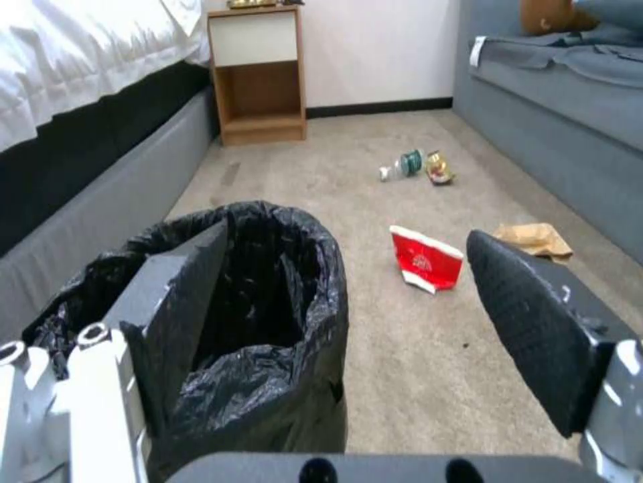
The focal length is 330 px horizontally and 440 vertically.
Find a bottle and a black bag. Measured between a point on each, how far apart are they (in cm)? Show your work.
Bottle: pixel (409, 165), depth ≈ 116.1 cm
Black bag: pixel (271, 398), depth ≈ 22.0 cm
Difference in the image plane ≈ 44.8 cm
Depth difference = 116.1 - 22.0 = 94.1 cm
Total distance = √(difference in the image plane² + depth difference²) = √(44.8² + 94.1²) = 104.2 cm
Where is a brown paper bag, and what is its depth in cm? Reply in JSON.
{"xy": [539, 239], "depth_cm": 73.8}
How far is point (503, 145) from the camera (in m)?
1.285
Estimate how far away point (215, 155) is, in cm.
145.2
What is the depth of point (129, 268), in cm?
34.2
